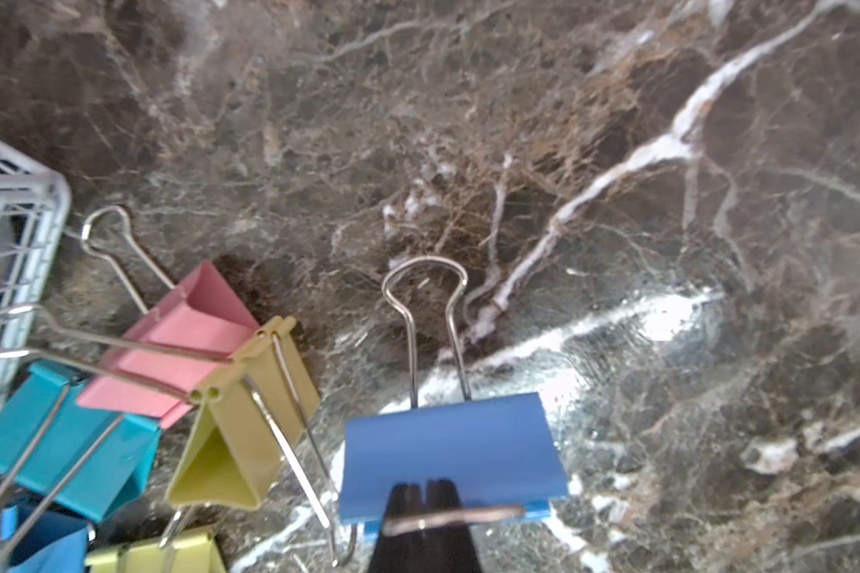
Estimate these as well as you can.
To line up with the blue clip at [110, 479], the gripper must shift left.
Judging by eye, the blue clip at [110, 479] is 6.2 in from the camera.
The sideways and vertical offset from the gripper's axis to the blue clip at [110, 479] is 4.2 in left and 1.9 in down.
